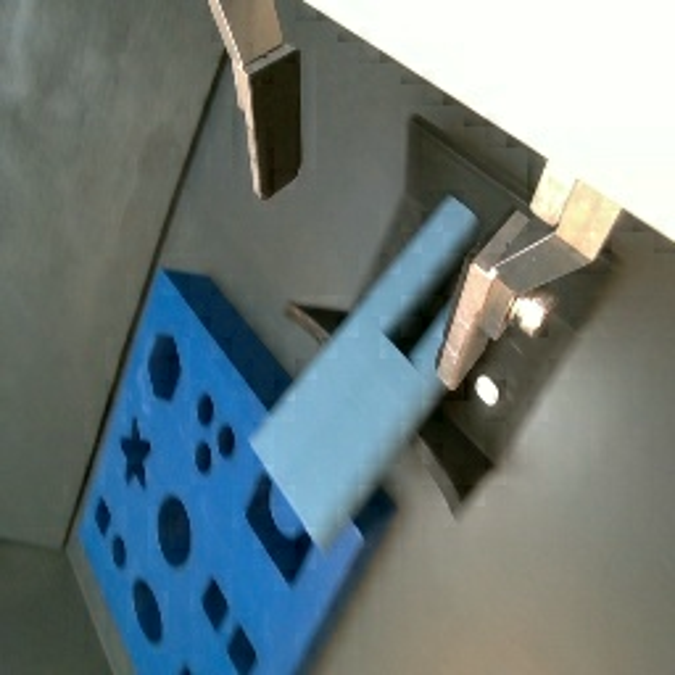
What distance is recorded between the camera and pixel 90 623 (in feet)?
1.56

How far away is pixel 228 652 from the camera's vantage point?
289 millimetres

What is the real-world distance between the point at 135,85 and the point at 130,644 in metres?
0.36

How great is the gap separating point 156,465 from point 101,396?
0.544 ft

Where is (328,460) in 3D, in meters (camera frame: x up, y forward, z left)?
(-0.041, 0.188, 0.001)

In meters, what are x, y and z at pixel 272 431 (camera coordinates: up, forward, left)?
(-0.032, 0.197, 0.027)

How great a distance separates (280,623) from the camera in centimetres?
26.3

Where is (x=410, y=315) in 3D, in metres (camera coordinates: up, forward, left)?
(0.010, 0.217, -0.042)

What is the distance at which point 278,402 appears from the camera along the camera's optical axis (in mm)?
285

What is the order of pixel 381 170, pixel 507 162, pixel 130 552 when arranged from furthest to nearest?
pixel 130 552, pixel 381 170, pixel 507 162

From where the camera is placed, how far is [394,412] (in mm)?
192

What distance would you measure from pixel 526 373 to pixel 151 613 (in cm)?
33.7

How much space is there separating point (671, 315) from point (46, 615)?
605 mm

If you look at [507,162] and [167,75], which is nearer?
[507,162]

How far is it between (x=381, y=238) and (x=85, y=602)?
1.568ft

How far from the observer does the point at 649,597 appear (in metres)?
0.20

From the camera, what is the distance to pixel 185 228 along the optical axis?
394 mm

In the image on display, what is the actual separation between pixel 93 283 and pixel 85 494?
0.679ft

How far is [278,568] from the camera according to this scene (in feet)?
0.87

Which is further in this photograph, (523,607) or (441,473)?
(523,607)

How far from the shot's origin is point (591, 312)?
0.21 metres

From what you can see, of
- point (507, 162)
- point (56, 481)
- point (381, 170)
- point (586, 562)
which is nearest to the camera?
point (586, 562)

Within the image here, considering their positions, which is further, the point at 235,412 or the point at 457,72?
the point at 235,412
